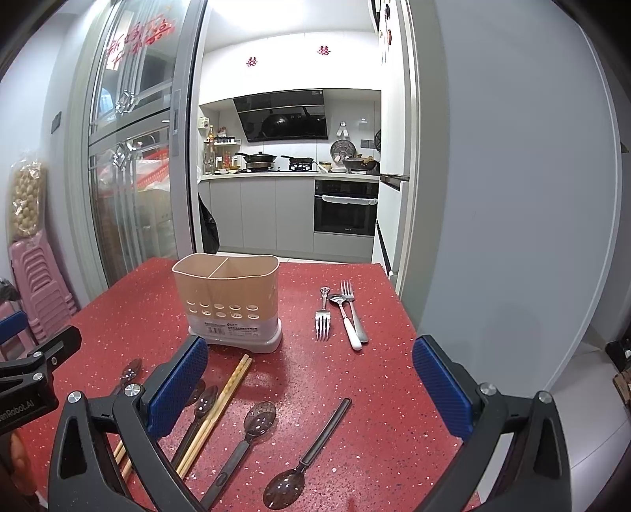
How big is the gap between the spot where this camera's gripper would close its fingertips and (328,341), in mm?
270

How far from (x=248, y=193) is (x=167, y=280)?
5.539 feet

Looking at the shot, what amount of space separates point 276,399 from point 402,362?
0.634 ft

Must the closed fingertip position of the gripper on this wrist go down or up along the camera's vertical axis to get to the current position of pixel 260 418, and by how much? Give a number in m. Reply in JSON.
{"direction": "down", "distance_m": 0.135}

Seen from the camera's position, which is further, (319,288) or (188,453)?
(319,288)

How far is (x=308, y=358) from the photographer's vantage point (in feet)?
1.14

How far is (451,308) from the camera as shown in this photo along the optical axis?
527 millimetres

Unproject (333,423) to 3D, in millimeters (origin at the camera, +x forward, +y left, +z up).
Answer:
(241, -29, -179)

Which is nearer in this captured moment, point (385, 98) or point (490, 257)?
point (490, 257)

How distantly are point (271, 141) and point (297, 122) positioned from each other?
1.125 feet

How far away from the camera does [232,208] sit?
7.130 feet

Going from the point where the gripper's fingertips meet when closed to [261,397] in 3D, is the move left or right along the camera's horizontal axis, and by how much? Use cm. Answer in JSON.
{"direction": "left", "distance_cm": 6.2}

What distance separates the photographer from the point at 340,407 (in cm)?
26.0

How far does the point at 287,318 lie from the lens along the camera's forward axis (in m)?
0.45

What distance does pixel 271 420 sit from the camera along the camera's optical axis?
236 mm

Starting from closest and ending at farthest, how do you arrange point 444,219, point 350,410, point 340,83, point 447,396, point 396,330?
point 447,396 → point 350,410 → point 396,330 → point 444,219 → point 340,83

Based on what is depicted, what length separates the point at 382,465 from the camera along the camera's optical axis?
0.18 m

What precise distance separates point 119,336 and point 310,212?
1835mm

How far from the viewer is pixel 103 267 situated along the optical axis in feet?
2.94

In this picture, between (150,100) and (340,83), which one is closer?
(150,100)

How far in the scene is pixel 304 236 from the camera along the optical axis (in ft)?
7.00

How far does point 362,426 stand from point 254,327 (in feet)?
0.65

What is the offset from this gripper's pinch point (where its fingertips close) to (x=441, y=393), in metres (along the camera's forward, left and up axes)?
(-0.055, -0.050, -0.011)

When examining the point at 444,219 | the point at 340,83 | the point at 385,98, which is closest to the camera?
the point at 444,219

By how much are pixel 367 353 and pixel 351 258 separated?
179.9 cm

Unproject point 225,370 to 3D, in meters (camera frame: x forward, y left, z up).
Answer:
(0.313, 0.119, -0.146)

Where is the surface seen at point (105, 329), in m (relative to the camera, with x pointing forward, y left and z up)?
(0.356, 0.416, -0.123)
